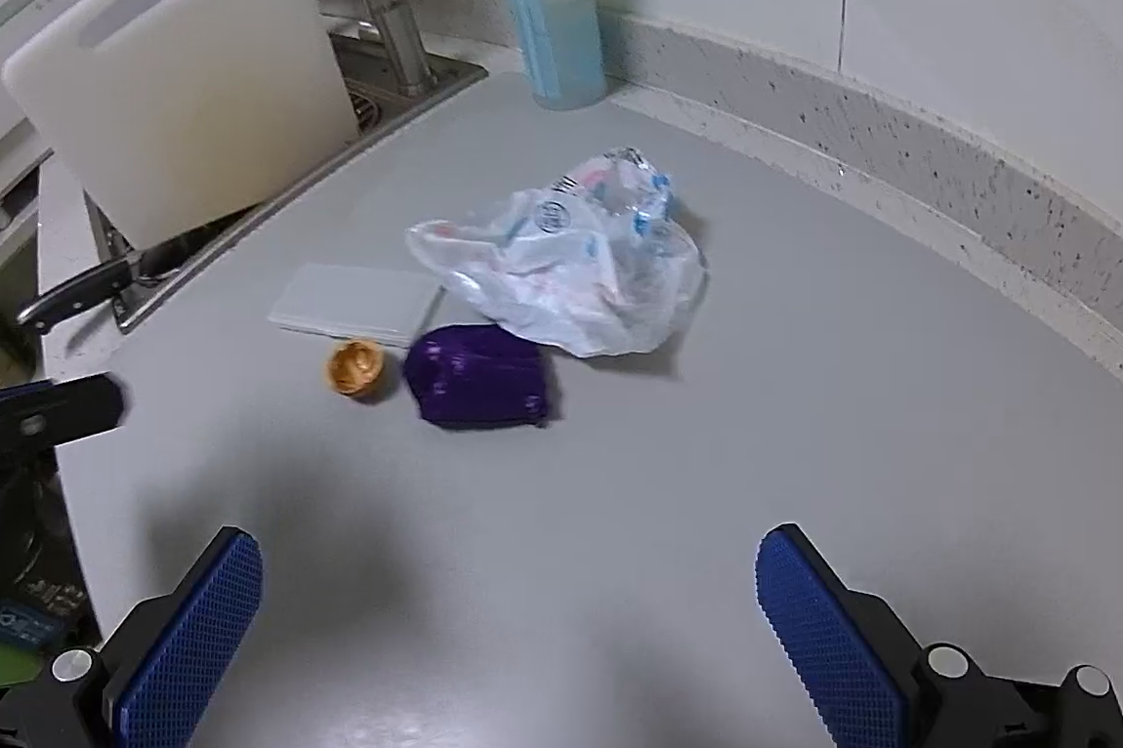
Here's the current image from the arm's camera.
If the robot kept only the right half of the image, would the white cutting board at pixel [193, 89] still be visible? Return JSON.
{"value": "no"}

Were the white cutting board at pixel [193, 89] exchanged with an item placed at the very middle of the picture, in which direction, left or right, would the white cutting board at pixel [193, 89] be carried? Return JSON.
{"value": "right"}

